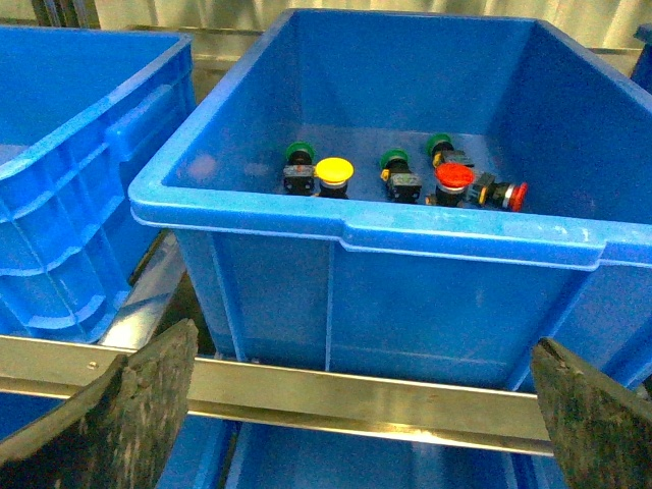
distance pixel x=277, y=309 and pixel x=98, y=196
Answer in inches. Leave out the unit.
6.9
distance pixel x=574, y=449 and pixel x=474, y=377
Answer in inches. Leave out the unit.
8.5
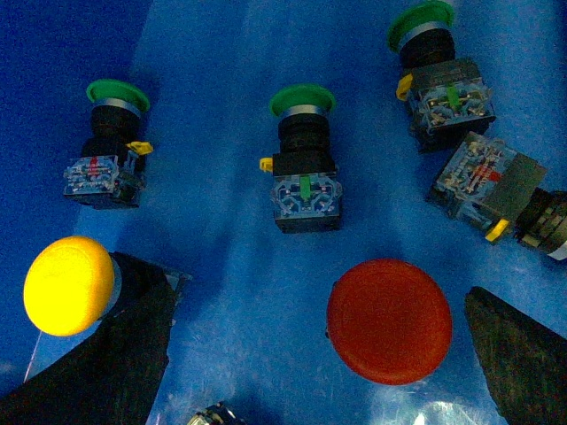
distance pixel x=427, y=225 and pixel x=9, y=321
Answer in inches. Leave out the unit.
8.9
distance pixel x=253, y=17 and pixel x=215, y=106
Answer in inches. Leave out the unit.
3.1
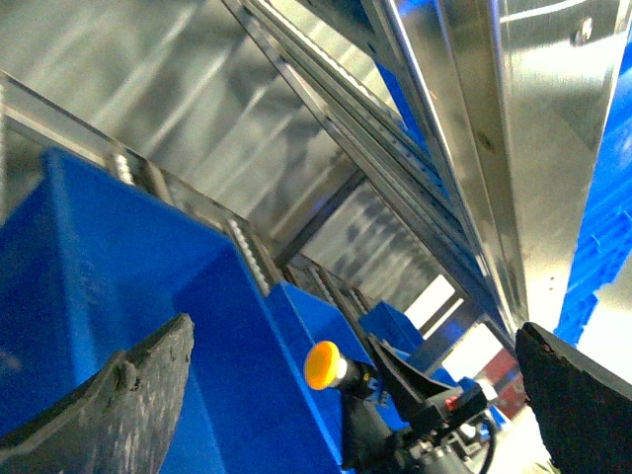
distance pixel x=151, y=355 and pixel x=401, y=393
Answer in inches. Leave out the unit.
11.3
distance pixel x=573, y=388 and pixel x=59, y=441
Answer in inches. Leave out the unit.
3.9
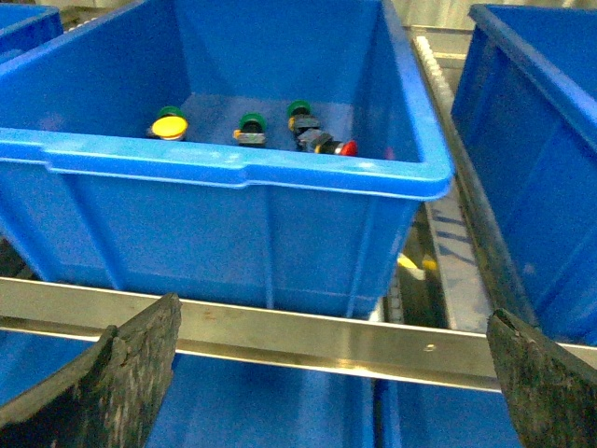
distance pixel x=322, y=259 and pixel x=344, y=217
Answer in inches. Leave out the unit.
1.9
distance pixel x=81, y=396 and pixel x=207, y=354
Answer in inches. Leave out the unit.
10.5
